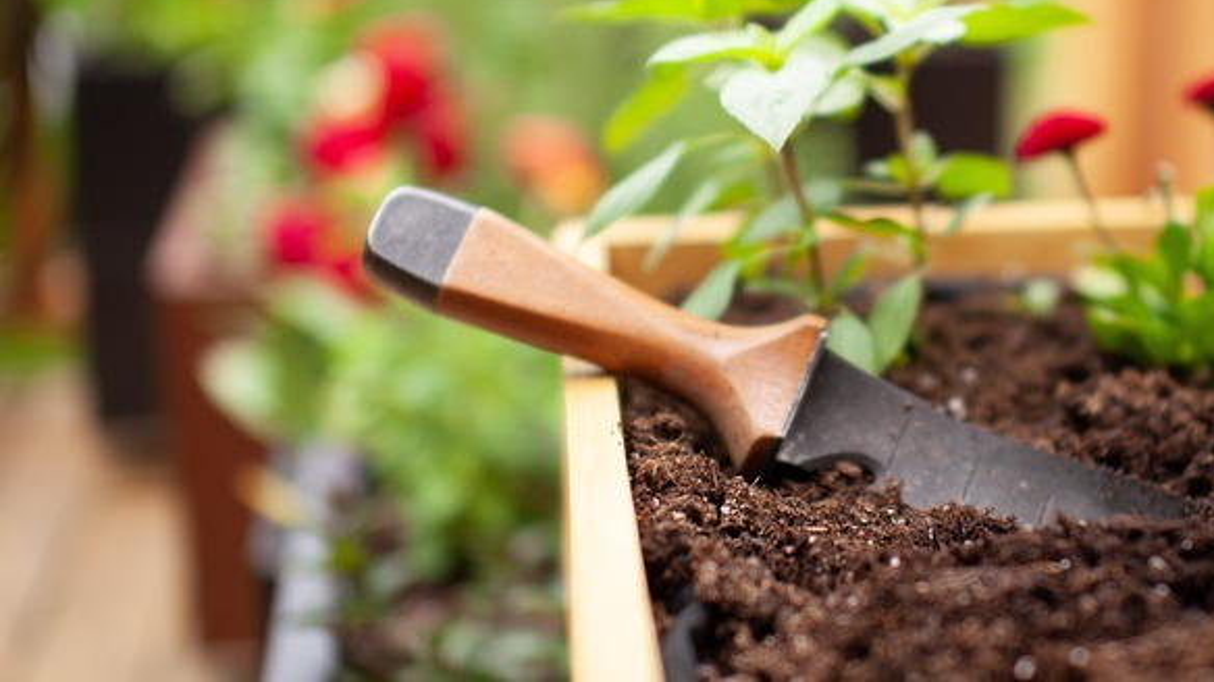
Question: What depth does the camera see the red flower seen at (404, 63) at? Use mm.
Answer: Around 1399 millimetres.

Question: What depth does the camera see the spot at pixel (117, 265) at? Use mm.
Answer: Around 1978 millimetres.

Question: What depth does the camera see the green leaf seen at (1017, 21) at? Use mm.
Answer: Around 846 millimetres.

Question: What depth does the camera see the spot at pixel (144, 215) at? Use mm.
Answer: Around 1985 millimetres.

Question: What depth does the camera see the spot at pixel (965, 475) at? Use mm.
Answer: Around 819 millimetres.

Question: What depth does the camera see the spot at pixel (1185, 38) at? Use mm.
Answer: Around 1719 millimetres.

